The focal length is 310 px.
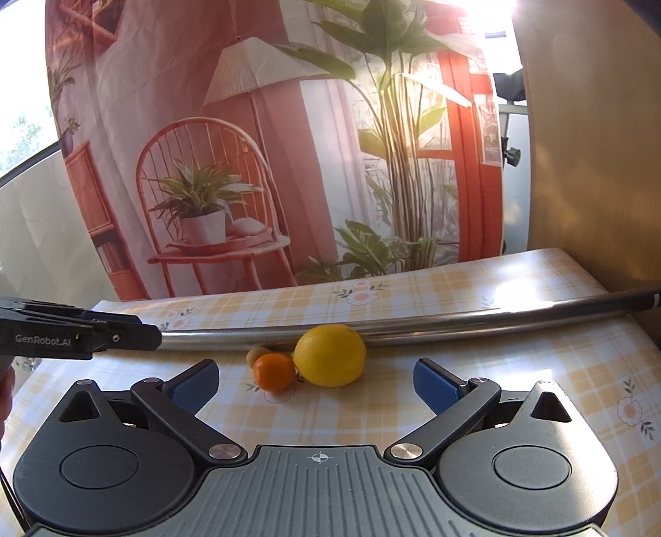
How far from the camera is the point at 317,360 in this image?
0.816 ft

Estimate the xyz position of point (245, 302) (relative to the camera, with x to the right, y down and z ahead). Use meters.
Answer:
(-0.104, 0.020, 0.441)

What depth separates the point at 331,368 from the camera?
24.5 cm

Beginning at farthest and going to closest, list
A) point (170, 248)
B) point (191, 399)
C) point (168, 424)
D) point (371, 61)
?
point (170, 248), point (371, 61), point (191, 399), point (168, 424)

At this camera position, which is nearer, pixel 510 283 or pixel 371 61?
pixel 510 283

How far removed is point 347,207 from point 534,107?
0.440 meters

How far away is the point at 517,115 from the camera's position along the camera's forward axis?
1.930 feet

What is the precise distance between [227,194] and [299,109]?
10.53 inches

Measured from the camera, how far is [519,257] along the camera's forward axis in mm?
383

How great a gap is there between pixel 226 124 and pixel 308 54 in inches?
9.37

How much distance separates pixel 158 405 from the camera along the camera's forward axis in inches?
2.82

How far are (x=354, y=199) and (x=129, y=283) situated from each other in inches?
31.19

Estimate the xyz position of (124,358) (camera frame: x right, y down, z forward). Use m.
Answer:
(-0.273, 0.099, 0.369)

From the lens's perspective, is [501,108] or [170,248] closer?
[501,108]

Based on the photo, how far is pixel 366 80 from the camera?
49.3 centimetres

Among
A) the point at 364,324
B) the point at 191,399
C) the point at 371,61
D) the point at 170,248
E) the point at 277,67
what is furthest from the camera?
the point at 170,248

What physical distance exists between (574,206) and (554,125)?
0.420ft

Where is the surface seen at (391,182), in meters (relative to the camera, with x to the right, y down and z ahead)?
(0.153, -0.219, 0.597)

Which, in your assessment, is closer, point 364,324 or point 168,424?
point 168,424

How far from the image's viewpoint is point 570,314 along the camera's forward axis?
0.233 metres

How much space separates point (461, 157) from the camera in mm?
528

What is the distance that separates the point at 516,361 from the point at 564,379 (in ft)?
0.171

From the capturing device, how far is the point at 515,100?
0.566m
